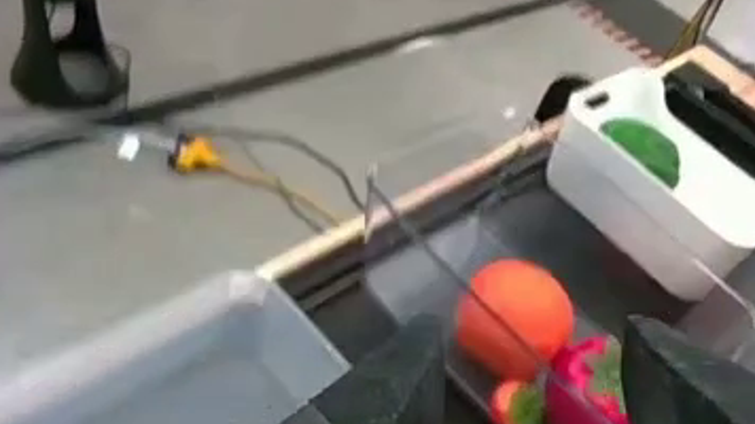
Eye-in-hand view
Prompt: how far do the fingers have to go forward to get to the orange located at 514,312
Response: 11 inches

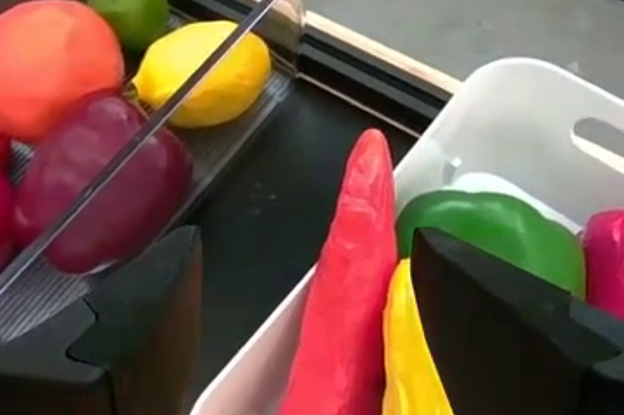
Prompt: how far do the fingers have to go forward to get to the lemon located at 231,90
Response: 7 inches

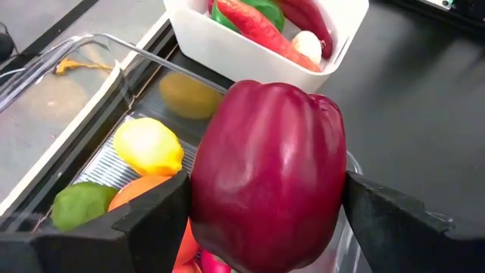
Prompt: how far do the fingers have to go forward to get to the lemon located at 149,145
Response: 4 inches

